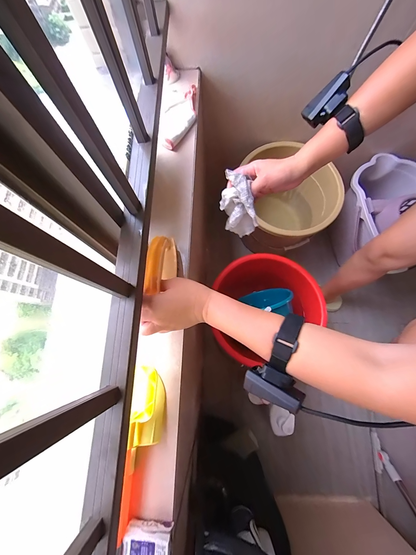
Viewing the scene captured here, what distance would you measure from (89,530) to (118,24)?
2.999 feet

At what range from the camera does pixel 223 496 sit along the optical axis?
582mm

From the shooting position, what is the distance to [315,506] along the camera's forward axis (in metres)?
0.802

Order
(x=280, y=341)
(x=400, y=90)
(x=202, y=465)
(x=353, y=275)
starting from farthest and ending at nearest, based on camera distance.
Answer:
(x=353, y=275) > (x=202, y=465) > (x=400, y=90) > (x=280, y=341)

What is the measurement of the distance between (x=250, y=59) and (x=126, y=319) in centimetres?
76.1

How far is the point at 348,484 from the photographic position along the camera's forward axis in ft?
2.778

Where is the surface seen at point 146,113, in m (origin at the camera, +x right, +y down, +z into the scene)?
(-0.109, -0.287, 0.391)

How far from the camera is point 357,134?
351mm

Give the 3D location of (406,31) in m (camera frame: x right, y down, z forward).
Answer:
(0.458, -0.566, 0.513)

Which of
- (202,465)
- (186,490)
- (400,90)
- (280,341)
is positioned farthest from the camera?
(202,465)

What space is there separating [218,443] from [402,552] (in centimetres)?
60.8

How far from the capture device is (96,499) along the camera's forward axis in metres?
0.246

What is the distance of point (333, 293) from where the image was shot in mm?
887

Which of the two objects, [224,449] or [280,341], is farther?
[224,449]

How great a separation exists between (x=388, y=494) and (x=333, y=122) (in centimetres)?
118.2

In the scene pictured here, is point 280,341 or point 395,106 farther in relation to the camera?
point 395,106

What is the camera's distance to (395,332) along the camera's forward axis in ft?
2.864

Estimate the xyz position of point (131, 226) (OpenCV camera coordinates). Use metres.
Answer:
(-0.115, -0.076, 0.335)

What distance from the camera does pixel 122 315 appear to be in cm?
29.7

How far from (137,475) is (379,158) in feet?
3.957

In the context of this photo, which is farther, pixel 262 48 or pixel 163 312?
pixel 262 48

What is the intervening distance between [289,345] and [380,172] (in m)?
1.006

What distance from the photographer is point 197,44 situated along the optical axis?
0.573 m
